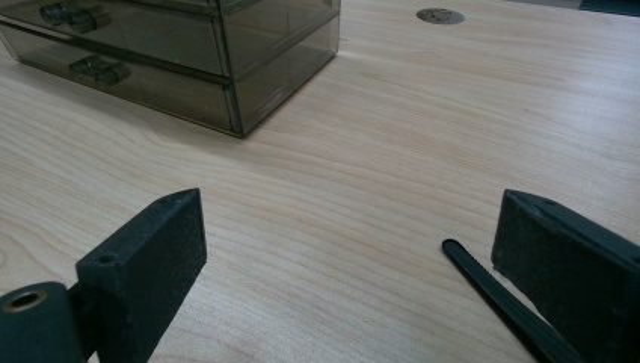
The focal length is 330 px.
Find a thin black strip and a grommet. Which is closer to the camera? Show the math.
Thin black strip: at (489, 295), depth ≈ 12.4 cm
Grommet: at (440, 15), depth ≈ 34.5 cm
Depths: 12.4 < 34.5
Answer: thin black strip
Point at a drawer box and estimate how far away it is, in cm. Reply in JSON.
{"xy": [187, 52], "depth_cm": 17.2}
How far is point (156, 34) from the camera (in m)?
0.175
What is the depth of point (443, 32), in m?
0.313
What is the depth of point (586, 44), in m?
0.291
